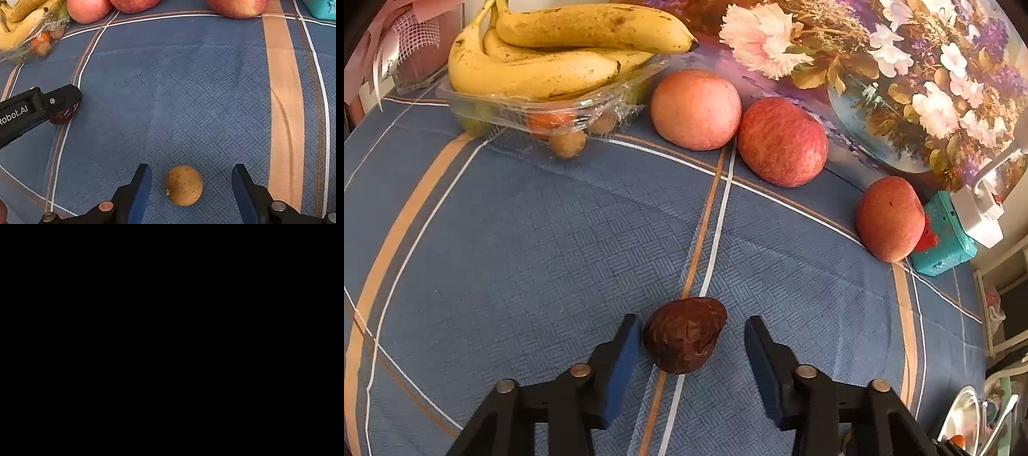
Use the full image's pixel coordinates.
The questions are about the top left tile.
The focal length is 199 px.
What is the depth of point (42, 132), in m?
0.186
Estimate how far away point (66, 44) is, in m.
0.237
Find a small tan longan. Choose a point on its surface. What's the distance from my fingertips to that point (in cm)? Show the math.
Where the fingertips would meet: at (191, 172), depth ~ 12.9 cm
Small tan longan: at (183, 185), depth ~ 11.7 cm
Forward = object depth - fingertip depth = 11.7 - 12.9 = -1.2 cm
Right of the fingertips ~ -0.5 cm
Down from the fingertips ~ 0.5 cm
Distance = sqrt(forward**2 + right**2 + down**2) = sqrt((-1.2)**2 + (-0.5)**2 + 0.5**2) = 1.4 cm
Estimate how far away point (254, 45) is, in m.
0.164
